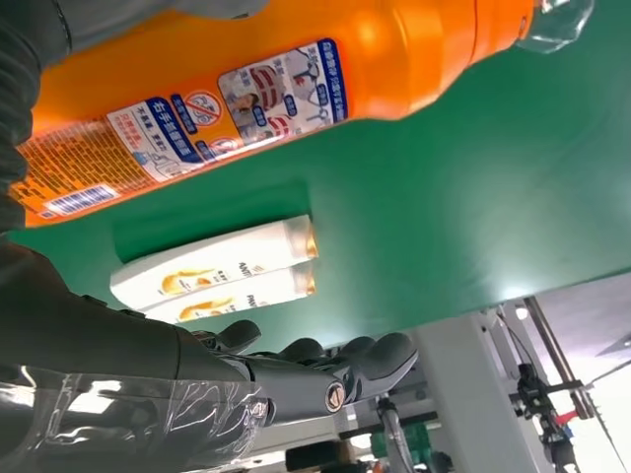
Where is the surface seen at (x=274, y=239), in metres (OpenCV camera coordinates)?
(-0.036, 0.003, 0.373)

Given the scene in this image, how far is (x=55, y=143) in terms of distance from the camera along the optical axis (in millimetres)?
178

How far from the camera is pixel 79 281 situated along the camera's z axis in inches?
17.35

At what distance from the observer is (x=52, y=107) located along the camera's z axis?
16.7 centimetres

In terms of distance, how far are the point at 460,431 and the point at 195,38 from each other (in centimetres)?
146.5

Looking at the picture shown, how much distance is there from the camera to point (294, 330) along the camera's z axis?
28.32 inches

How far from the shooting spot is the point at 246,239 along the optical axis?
0.368 m

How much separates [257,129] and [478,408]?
143.9cm

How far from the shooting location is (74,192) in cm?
20.1

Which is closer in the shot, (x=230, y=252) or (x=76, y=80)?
(x=76, y=80)

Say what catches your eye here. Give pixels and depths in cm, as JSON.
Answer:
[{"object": "bottle", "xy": [287, 90], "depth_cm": 18.3}]

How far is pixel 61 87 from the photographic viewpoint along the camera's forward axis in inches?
6.39

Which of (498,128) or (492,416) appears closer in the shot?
(498,128)

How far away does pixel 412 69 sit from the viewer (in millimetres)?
182

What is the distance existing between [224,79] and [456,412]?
1.451 meters

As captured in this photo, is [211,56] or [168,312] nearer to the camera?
[211,56]

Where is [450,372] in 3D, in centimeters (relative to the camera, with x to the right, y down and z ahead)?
(45.9, 46.7, 144.8)

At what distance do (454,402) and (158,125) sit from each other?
1451mm
